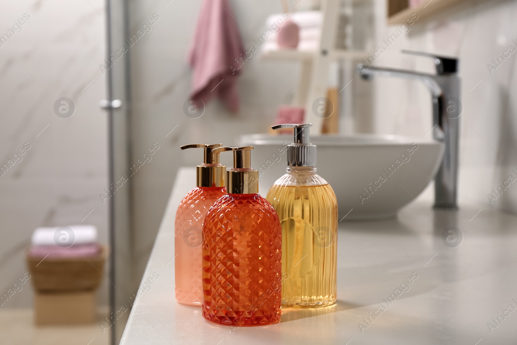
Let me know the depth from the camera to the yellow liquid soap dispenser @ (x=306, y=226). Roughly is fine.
75cm
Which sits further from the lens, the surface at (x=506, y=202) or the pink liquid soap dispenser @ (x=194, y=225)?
the surface at (x=506, y=202)
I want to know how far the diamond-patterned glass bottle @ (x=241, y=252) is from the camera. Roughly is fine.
71cm
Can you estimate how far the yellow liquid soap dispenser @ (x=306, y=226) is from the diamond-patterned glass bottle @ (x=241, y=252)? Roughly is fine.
8cm
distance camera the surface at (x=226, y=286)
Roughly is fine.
71cm
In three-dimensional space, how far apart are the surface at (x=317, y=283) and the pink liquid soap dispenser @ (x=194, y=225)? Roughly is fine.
14cm
